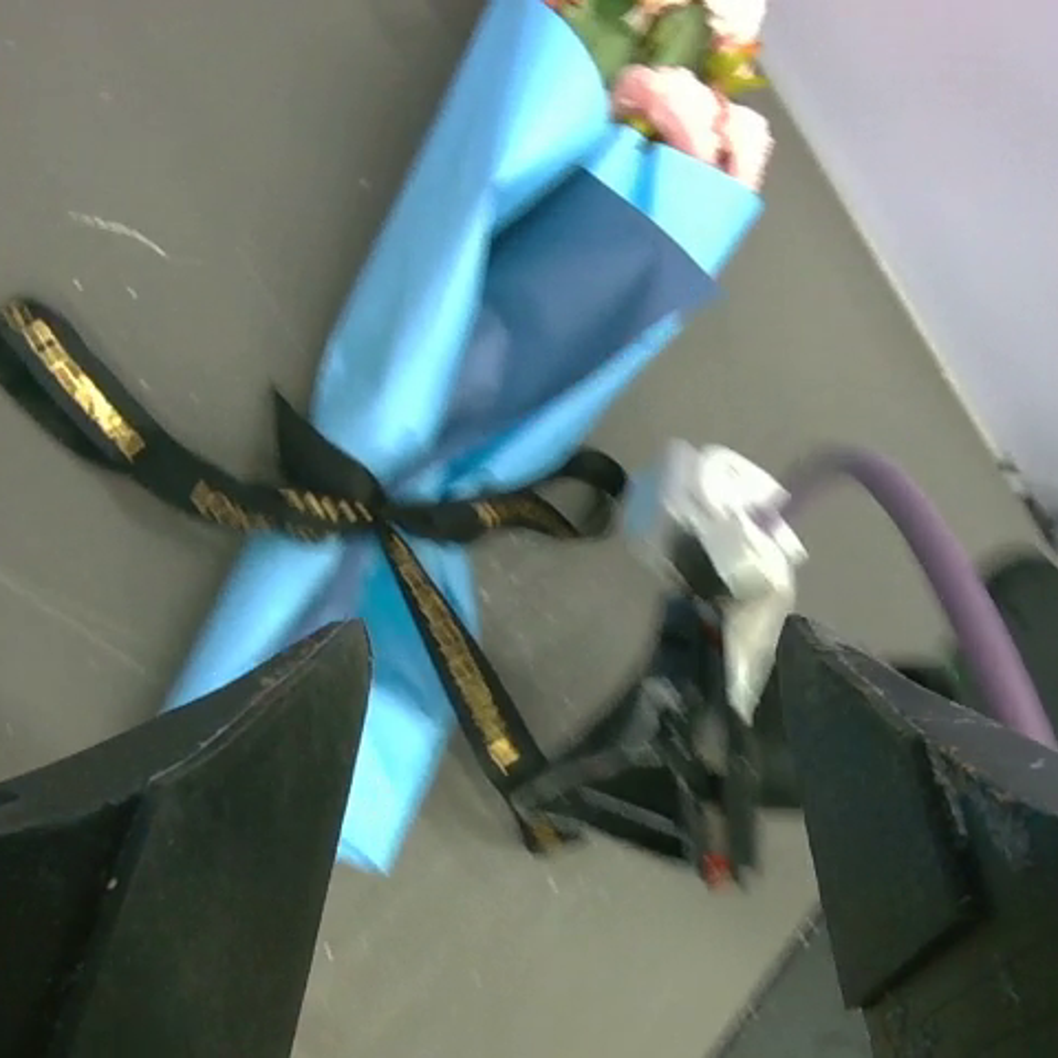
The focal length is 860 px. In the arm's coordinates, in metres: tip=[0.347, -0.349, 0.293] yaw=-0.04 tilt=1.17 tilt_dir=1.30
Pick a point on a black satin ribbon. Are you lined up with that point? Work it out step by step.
Black satin ribbon: at (40, 362)
Going straight down, the gripper lands at: (291, 705)
Gap right in the image ≈ -0.115 m
Gap up in the image ≈ 0.137 m
Image right, in the arm's axes = (cos(yaw), sin(yaw)) = (cos(-0.04), sin(-0.04)) = (0.999, -0.040)
Image up, in the arm's axes = (-sin(yaw), cos(yaw)) = (0.040, 0.999)
Move = gap right · image right + gap up · image up = -0.115 · (0.999, -0.040) + 0.137 · (0.040, 0.999) = (-0.109, 0.141) m
New position = tip + move = (0.347, -0.349) + (-0.109, 0.141) = (0.238, -0.208) m
Distance to move = √((-0.109)² + 0.141²) = 0.178 m
Lined up (within 0.02 m)? 0.178 ≥ 0.02, so no
